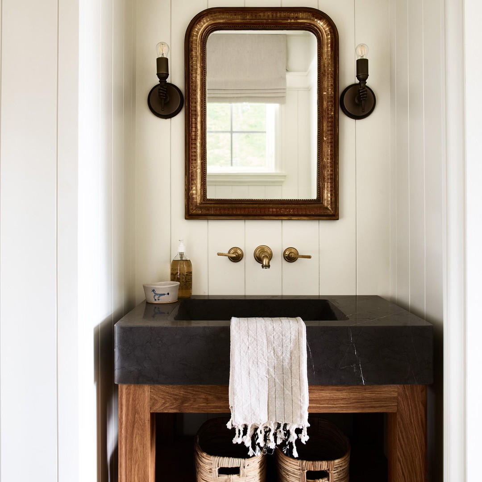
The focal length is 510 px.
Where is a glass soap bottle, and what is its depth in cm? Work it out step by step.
Location: (182, 271)
Edge pixels: (179, 239), (185, 297)
Size in the image = √((185 − 179)² + (297 − 239)²) = 58 px
Physical size ≈ 20.4 cm
Depth = focal length × physical size ÷ size in the image = 510 × 20.4 ÷ 58 = 179.4 cm
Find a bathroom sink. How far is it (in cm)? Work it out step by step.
Location: (329, 341)
Edge pixels: (116, 338), (432, 341)
Size in the image = √((432 − 116)² + (341 − 338)²) = 316 px
Physical size ≈ 87.5 cm
Depth = focal length × physical size ÷ size in the image = 510 × 87.5 ÷ 316 = 141.2 cm
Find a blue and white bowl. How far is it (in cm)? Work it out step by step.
Location: (161, 291)
Edge pixels: (144, 293), (179, 290)
Size in the image = √((179 − 144)² + (293 − 290)²) = 35 px
Physical size ≈ 11.6 cm
Depth = focal length × physical size ÷ size in the image = 510 × 11.6 ÷ 35 = 169.0 cm
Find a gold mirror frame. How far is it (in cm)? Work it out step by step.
Location: (323, 114)
Edge pixels: (261, 7), (261, 218)
Size in the image = 218 − 7 = 211 px
Physical size ≈ 75.7 cm
Depth = focal length × physical size ÷ size in the image = 510 × 75.7 ÷ 211 = 183.0 cm
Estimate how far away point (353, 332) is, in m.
1.400
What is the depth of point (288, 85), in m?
1.811
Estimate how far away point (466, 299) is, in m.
1.322
